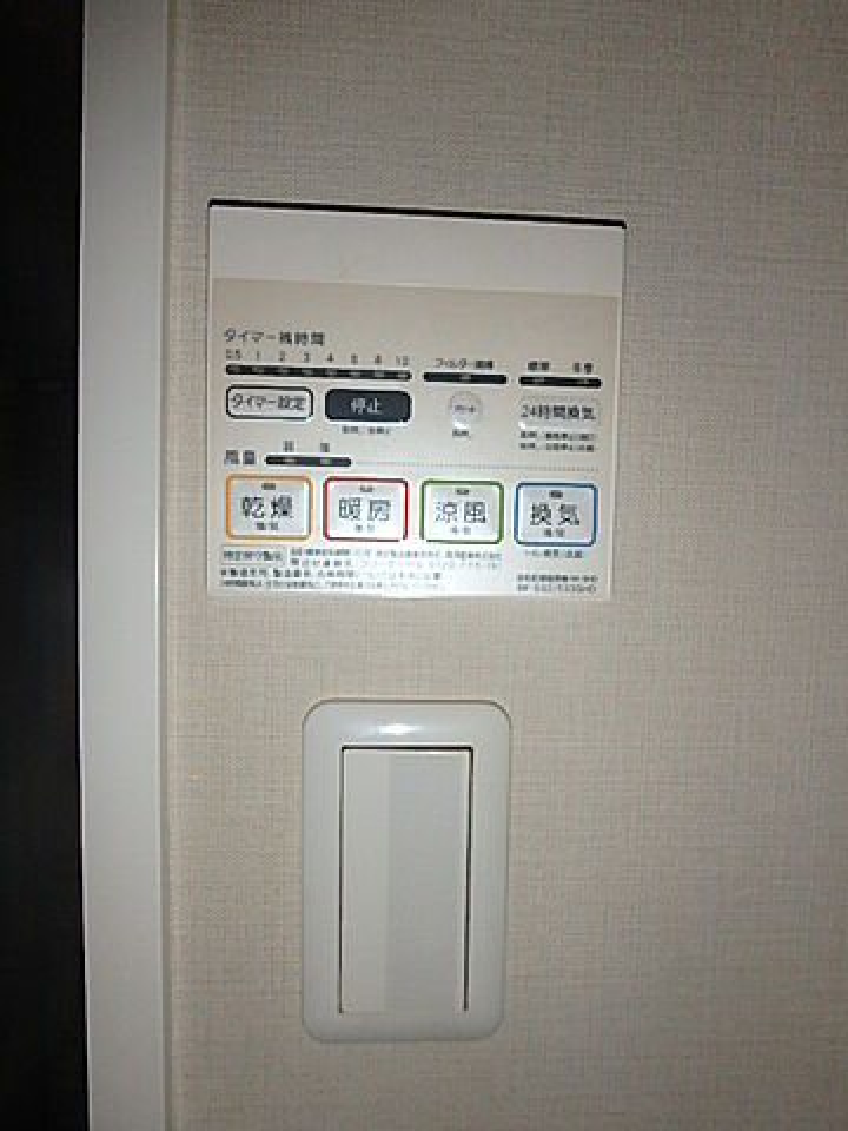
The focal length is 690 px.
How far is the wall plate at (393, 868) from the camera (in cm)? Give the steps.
Edge pixels: (406, 701), (406, 1040)
True span: about 11.3 cm
Apparent span = 1040 - 701 = 339 px
Distance = focal length * true span / apparent span = 690 * 11.3 / 339 = 23.0 cm
